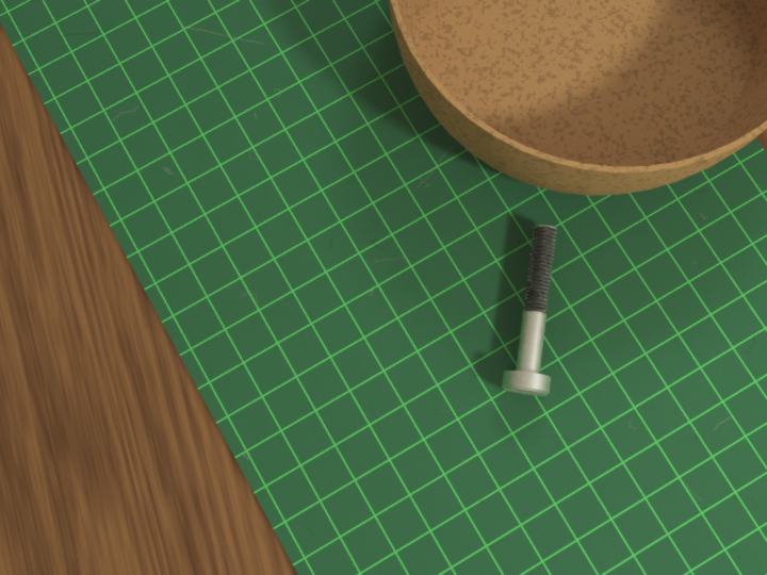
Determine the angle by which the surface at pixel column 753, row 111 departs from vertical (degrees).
16

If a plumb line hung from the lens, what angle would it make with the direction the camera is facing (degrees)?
11

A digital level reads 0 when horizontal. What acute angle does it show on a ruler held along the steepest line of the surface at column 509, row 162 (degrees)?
85

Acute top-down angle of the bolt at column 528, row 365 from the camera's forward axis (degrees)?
13

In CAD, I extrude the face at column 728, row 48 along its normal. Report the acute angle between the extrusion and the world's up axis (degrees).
0

